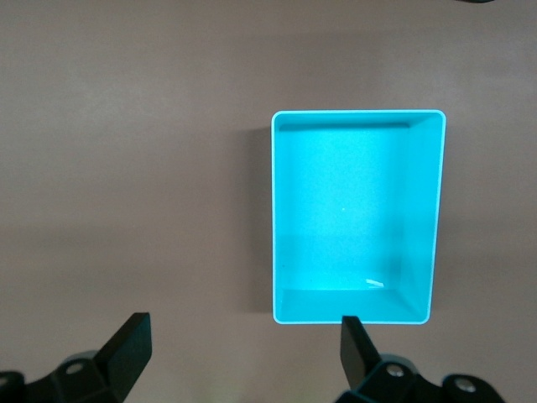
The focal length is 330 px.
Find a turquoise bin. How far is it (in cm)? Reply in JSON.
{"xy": [357, 174], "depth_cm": 55.0}
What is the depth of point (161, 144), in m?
0.556
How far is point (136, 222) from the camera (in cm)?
57.9
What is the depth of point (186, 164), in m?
0.560
